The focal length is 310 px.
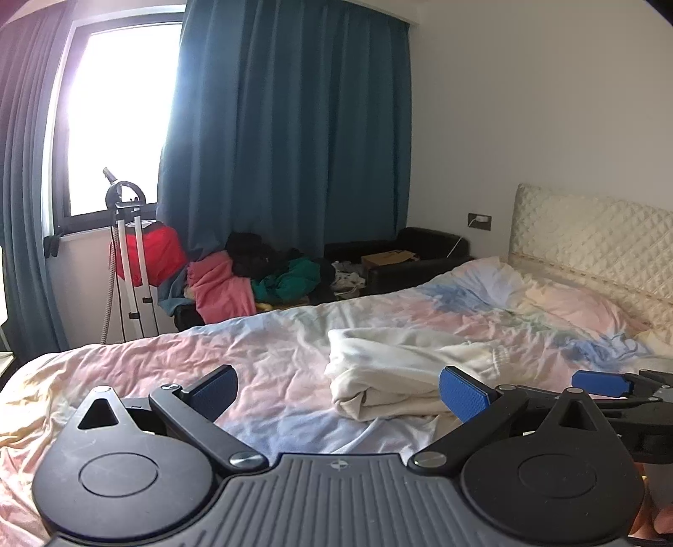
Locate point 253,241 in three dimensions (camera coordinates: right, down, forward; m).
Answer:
(-0.499, -0.305, 1.762)

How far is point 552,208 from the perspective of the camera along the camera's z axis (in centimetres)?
120.5

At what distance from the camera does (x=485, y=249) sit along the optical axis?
173.2cm

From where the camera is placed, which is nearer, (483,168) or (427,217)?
(483,168)

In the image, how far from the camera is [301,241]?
78.62 inches

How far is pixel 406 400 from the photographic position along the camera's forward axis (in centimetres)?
56.7

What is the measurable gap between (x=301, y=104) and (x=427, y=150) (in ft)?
3.017

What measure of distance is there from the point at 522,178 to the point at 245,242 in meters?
1.581

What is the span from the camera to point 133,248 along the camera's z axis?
125.4cm

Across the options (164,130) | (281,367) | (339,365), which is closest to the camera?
(339,365)

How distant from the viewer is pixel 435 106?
6.014ft

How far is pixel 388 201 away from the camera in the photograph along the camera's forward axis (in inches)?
88.39

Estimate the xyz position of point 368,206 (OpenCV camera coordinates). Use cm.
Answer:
(20.0, -61.9, 216.6)

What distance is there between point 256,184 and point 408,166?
45.13 inches

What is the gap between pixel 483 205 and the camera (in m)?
1.683

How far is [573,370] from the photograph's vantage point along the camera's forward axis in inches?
23.60

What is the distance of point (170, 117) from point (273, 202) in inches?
33.09

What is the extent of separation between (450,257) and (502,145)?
0.738 meters

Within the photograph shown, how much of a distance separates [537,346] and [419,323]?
1.195 ft

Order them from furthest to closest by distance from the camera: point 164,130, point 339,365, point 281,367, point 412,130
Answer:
1. point 412,130
2. point 164,130
3. point 281,367
4. point 339,365

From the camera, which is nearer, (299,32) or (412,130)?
(299,32)

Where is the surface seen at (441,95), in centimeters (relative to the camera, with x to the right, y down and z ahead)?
(68.6, -135.9, 176.4)

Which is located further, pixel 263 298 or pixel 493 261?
pixel 263 298
